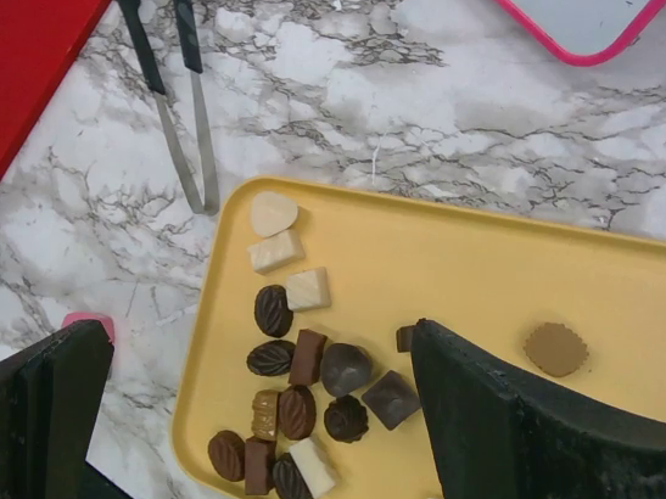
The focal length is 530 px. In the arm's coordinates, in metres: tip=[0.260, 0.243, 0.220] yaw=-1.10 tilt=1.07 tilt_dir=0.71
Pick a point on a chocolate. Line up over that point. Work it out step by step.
Chocolate: at (347, 369)
Where the gripper would land: (397, 337)
Error right in the image ≈ -0.027 m
Error up in the image ≈ -0.019 m
Image right, in the arm's axes = (cos(yaw), sin(yaw)) = (cos(-1.10), sin(-1.10)) = (0.454, -0.891)
Image up, in the arm's axes = (-sin(yaw), cos(yaw)) = (0.891, 0.454)
Move = error right × image right + error up × image up = -0.027 × (0.454, -0.891) + (-0.019) × (0.891, 0.454) = (-0.029, 0.015) m
New position = tip + move = (0.260, 0.243) + (-0.029, 0.015) = (0.231, 0.258) m
Length of the move = √((-0.029)² + 0.015²) = 0.033 m
Lined up before the move (within 0.02 m)? 0.033 ≥ 0.02, so no
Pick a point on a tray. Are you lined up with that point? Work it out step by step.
Tray: at (487, 274)
Where the gripper would land: (397, 337)
Error right in the image ≈ 0.056 m
Error up in the image ≈ 0.037 m
Image right, in the arm's axes = (cos(yaw), sin(yaw)) = (cos(-1.10), sin(-1.10)) = (0.454, -0.891)
Image up, in the arm's axes = (-sin(yaw), cos(yaw)) = (0.891, 0.454)
Move = error right × image right + error up × image up = 0.056 × (0.454, -0.891) + 0.037 × (0.891, 0.454) = (0.058, -0.033) m
New position = tip + move = (0.260, 0.243) + (0.058, -0.033) = (0.318, 0.210) m
Length of the move = √(0.058² + (-0.033)²) = 0.067 m
Lined up (within 0.02 m)? 0.067 ≥ 0.02, so no
